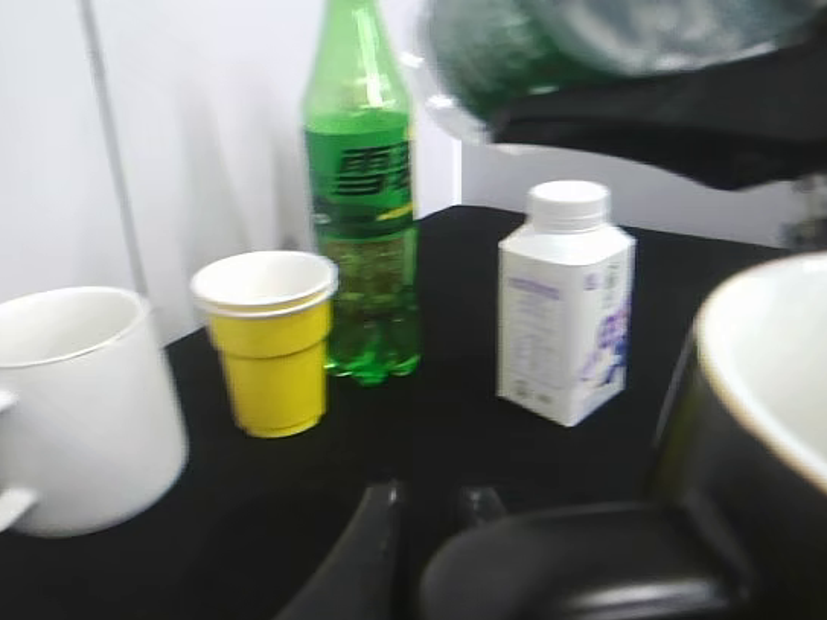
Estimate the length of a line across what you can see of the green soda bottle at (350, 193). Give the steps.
True span ≈ 5.6 cm
Opposite edges: (311, 196), (411, 189)
Apparent span = √((411 − 311)² + (196 − 189)²) = 100 px
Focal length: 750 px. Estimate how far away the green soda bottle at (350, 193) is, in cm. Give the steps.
Distance = focal length × true span / apparent span = 750 × 5.6 / 100 = 42.0 cm
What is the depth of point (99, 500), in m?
0.335
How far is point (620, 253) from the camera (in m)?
0.390
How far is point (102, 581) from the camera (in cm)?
31.1
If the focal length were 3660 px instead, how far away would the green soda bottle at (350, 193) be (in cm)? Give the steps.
Distance = focal length × true span / apparent span = 3660 × 5.6 / 100 = 205.0 cm
